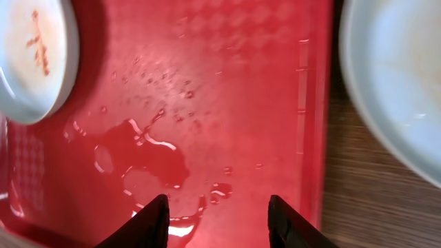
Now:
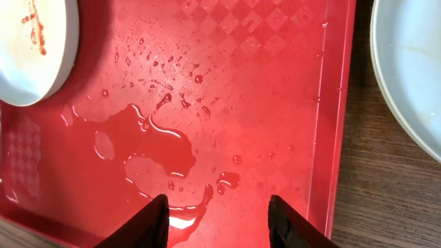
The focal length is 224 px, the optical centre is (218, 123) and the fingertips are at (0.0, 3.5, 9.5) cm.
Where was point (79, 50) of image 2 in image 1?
[80, 70]
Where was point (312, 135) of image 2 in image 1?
[297, 146]
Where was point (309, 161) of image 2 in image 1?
[296, 171]
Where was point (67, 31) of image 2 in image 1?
[67, 51]
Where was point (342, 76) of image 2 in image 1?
[323, 89]
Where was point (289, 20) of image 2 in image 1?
[271, 38]
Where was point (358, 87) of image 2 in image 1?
[339, 99]
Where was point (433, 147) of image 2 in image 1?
[407, 155]
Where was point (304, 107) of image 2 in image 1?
[289, 119]
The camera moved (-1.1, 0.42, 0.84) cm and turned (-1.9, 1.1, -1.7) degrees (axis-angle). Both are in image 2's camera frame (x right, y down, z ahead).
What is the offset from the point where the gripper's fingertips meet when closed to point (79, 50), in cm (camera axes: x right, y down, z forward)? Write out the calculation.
In image 1: (80, 70)
Lens distortion: small
With the camera's turn undone = (80, 70) rotated by (1.9, -1.1, 1.7) degrees = (75, 57)
Parallax in y = 57 − 50 = 7 px, too small to triangulate
Depth ≈ 23.1 cm
Right of the camera ≈ -14.5 cm
Down from the camera ≈ -7.5 cm
Offset = (right, down, depth) − fingertips = (-14.5, -7.5, 23.1) − (0.0, 3.5, 9.5) = (-14.5, -11.0, 13.6) cm
If I closed now, would that point be between the fingertips? no
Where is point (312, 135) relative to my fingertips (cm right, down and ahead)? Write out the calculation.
In image 1: (297, 146)
Lens distortion: small
With the camera's turn undone = (297, 146) rotated by (1.9, -1.1, 1.7) degrees = (291, 141)
Parallax in x = 291 − 312 = -21 px
Pixels from centre = 291 − 218 = 73 px
Depth = (focal length × move right − pixels from centre × move ahead) / parallax = (224 × (-1.1) − 73 × 0.84) / (-21) = (-246.4 − 61.32) / (-21) = -307.72 / (-21) = 14.7 cm
Right of the camera = (x − centre x) × depth / focal length = (312 − 218) × 14.7 / 224 = 6.2 cm
Down from the camera = (y − centre y) × depth / focal length = (135 − 123) × 14.7 / 224 = 0.8 cm
Offset = (right, down, depth) − fingertips = (6.2, 0.8, 14.7) − (0.0, 3.5, 9.5) = (6.2, -2.7, 5.2) cm
If I closed now, would that point be between the fingertips? no
